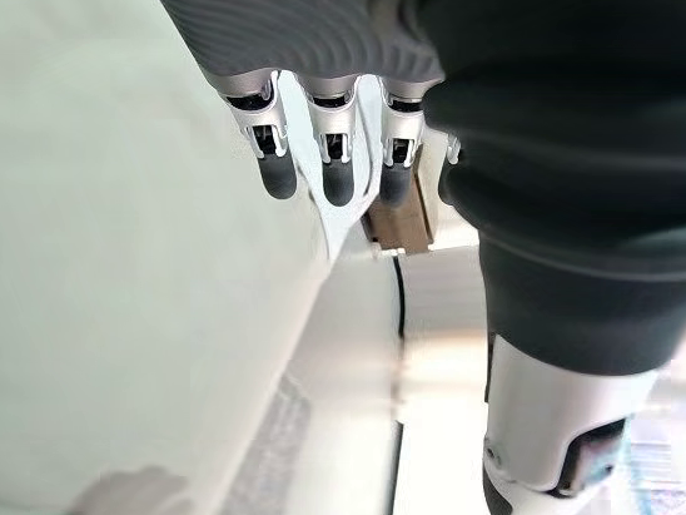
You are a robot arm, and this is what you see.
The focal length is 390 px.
At what distance from the camera does the point at (x=85, y=135) appear (centimetres)? 29.7 cm.
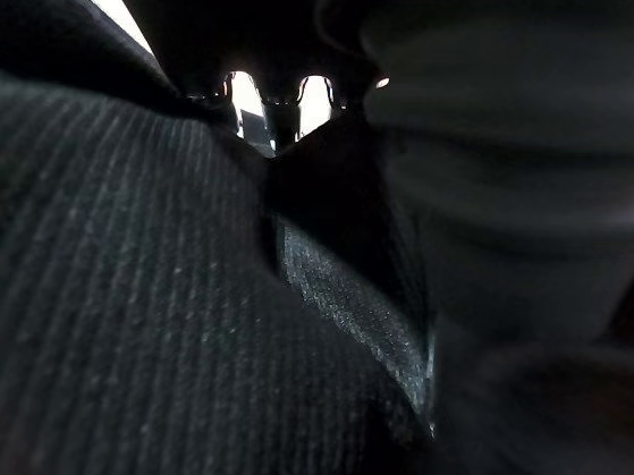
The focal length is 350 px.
At what distance from the camera does the point at (x=441, y=32) appear (centimetres)? 6.3 cm.
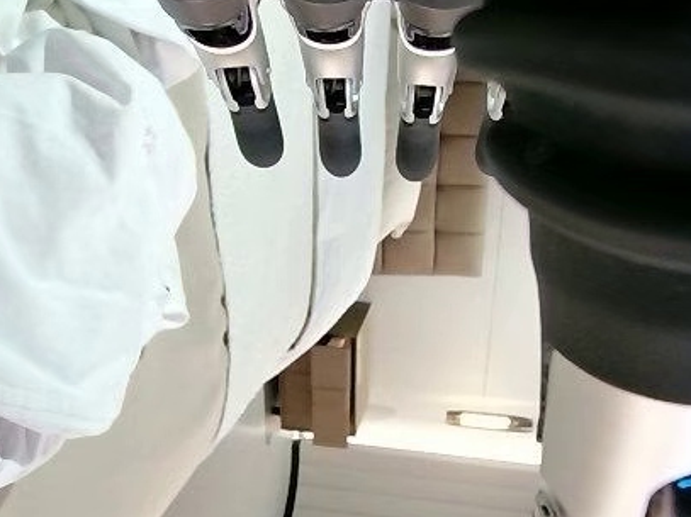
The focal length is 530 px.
At what distance from the camera does the point at (x=218, y=411) appear (centimetres)? 57.5 cm.
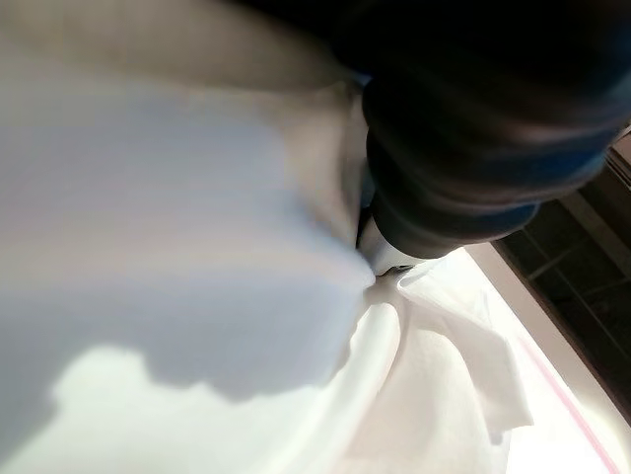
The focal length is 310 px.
At what distance from the camera does the point at (x=34, y=226) appear (centimetres)? 8.6 cm.
